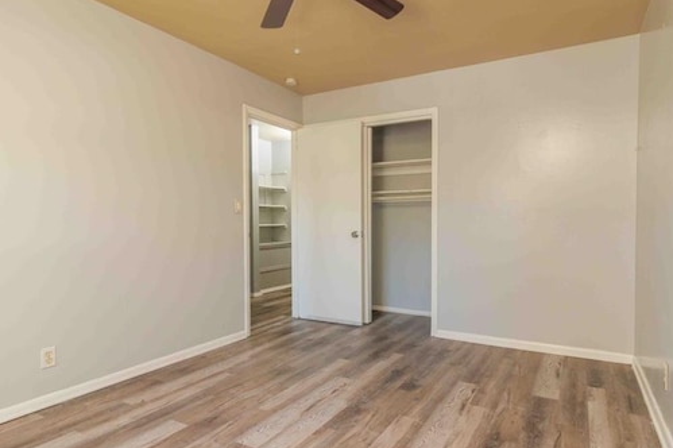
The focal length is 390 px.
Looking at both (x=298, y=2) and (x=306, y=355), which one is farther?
(x=306, y=355)

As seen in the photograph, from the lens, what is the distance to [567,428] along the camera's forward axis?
1.88 m

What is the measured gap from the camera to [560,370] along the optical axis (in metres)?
2.67

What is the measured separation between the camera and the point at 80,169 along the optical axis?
2.55m

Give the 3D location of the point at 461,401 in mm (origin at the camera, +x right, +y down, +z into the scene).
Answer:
(754, 1062, 2239)

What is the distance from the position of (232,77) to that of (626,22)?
3046 mm

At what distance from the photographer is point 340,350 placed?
3275 millimetres

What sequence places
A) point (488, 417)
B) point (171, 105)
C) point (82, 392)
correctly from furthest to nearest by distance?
point (171, 105) → point (82, 392) → point (488, 417)

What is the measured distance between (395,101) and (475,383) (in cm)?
266

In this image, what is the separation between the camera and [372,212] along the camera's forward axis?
4894mm

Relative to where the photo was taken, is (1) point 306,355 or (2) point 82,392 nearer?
(2) point 82,392

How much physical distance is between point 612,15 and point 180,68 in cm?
308

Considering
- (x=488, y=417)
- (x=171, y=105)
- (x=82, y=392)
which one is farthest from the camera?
(x=171, y=105)

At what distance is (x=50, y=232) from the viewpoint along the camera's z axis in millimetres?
2408

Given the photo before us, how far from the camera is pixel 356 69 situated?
143 inches

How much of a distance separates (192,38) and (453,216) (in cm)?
255

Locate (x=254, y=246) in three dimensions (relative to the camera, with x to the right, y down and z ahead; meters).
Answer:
(-1.20, 0.34, 5.93)

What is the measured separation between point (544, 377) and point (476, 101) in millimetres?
2312

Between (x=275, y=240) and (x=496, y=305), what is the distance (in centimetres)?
441

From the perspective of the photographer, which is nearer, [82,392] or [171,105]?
[82,392]

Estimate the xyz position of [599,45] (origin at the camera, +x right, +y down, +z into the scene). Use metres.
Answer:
(2.01, -1.36, 2.91)

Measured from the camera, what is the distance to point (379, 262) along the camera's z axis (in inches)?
191

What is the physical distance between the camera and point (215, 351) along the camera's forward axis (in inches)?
130
